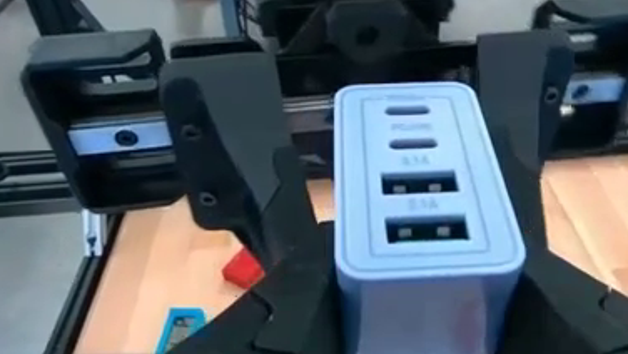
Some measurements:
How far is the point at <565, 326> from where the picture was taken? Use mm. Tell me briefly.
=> Around 65mm.
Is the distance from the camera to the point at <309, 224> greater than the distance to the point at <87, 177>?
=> No
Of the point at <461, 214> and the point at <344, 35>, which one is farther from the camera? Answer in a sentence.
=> I'd go with the point at <344, 35>.
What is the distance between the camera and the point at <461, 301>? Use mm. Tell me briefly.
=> Somewhere near 78mm.
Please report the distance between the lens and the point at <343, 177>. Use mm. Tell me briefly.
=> Around 89mm.
